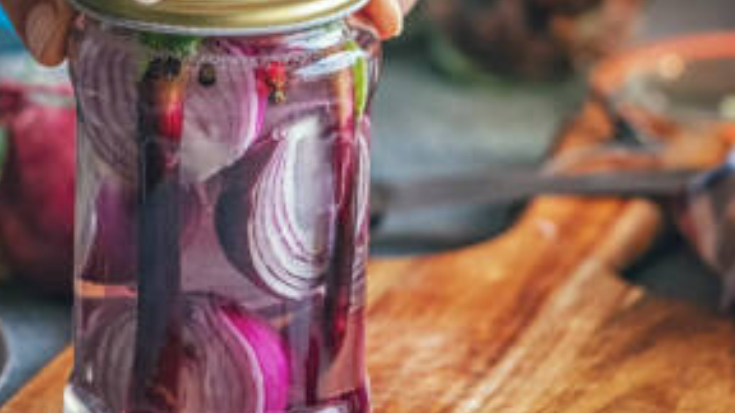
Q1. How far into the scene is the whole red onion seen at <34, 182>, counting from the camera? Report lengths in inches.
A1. 34.8

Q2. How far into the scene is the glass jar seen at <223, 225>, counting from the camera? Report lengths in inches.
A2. 29.2

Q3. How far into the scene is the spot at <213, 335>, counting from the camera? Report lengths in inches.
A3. 29.3

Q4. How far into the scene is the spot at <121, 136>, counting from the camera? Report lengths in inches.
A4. 29.5

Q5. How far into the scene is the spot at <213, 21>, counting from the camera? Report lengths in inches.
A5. 28.5

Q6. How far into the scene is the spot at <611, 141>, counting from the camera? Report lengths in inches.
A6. 38.3

